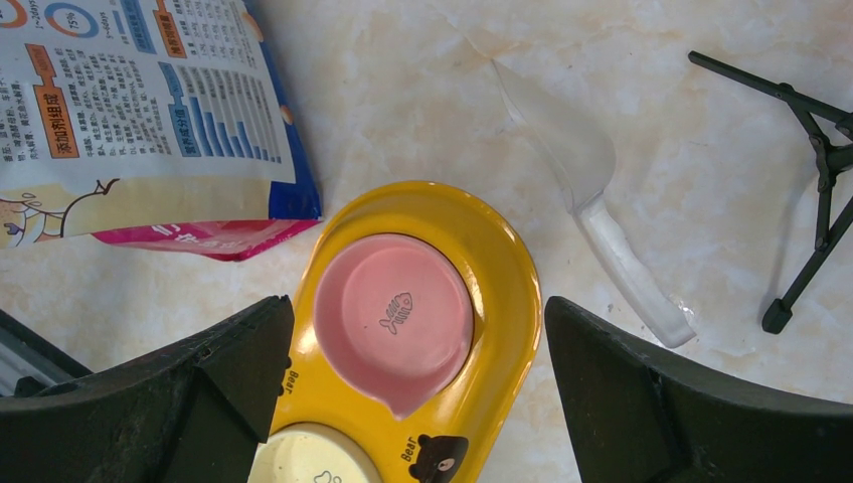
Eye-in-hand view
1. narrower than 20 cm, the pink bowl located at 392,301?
Yes.
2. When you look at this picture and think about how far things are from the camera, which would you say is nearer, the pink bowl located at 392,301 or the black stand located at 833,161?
The black stand.
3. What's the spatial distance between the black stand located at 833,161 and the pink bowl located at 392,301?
30.4 cm.
